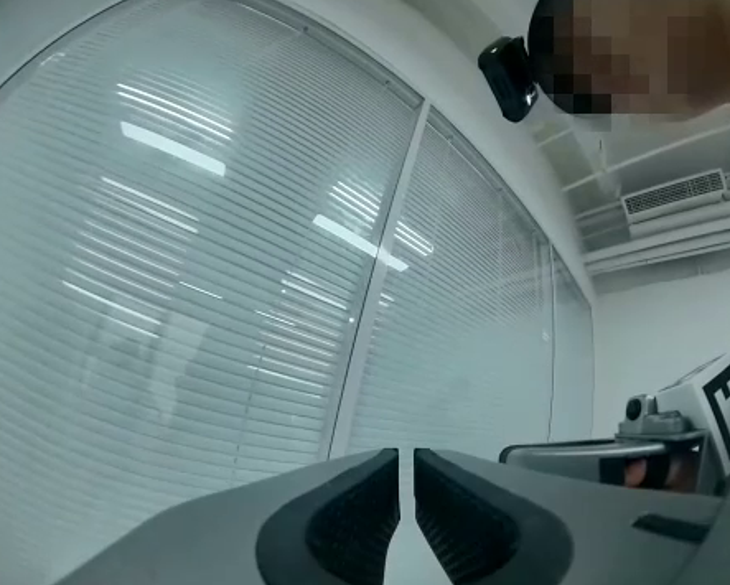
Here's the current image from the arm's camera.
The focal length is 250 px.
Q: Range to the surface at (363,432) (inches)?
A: 18.5in
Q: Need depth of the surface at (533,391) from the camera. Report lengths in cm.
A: 83.1cm
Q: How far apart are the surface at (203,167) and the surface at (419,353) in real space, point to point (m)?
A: 0.629m
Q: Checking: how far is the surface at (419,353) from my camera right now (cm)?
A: 59.6cm
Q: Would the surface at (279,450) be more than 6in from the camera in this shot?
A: Yes
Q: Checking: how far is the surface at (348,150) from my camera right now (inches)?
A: 25.7in
